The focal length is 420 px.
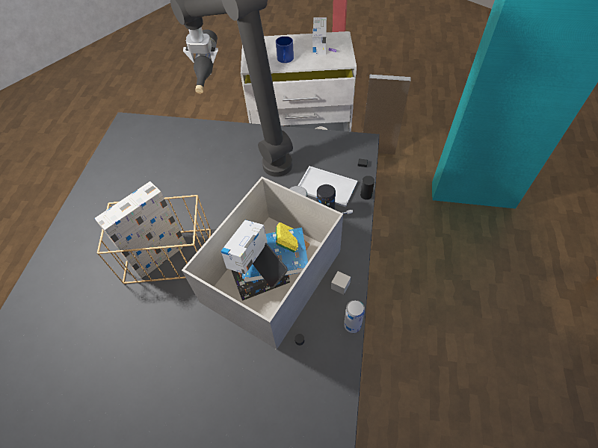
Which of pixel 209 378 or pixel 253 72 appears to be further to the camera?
pixel 253 72

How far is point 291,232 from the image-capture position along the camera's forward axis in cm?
135.0

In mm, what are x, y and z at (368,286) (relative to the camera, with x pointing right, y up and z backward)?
(384, -342, -2305)

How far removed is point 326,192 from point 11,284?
202.6 centimetres

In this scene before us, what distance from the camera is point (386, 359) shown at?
6.815 ft

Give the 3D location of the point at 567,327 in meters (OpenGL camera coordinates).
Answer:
(1.365, -0.526, -2.134)

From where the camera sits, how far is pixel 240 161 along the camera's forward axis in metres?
1.710

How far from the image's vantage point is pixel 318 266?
1279 mm

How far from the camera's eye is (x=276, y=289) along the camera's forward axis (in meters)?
1.377

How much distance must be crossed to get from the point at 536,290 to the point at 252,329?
5.695 ft

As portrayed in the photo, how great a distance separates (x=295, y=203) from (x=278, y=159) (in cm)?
31.0

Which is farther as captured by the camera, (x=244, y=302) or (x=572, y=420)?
(x=572, y=420)

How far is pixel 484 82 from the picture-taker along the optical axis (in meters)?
1.894

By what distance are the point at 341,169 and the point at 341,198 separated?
0.153m

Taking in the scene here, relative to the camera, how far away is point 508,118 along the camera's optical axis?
2030 millimetres

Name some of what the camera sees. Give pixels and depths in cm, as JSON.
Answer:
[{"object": "cylinder", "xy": [367, 187], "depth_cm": 151.8}, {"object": "tray", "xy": [326, 177], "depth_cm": 164.2}, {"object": "phone", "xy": [270, 266], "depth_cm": 125.5}, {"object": "cube", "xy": [340, 282], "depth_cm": 133.4}]

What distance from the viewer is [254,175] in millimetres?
1666

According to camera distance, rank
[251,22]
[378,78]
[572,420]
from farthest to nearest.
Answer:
[378,78] > [572,420] > [251,22]
